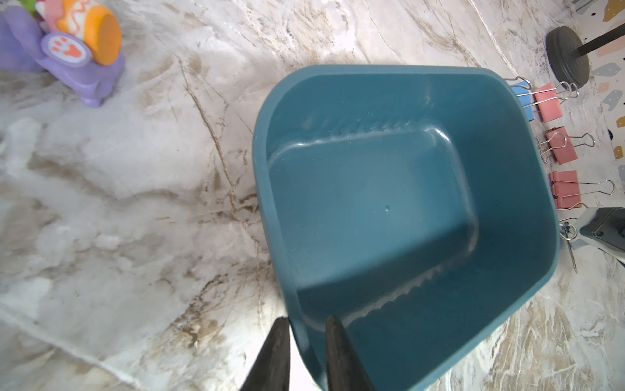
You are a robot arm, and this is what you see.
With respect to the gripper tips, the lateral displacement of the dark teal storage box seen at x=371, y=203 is 5 cm right.
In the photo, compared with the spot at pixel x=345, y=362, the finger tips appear higher.
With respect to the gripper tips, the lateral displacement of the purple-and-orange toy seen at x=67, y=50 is 11 cm left.
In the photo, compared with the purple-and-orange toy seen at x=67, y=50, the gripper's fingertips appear lower.
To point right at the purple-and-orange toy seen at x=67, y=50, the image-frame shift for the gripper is up.
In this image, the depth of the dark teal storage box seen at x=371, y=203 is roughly 19 cm.
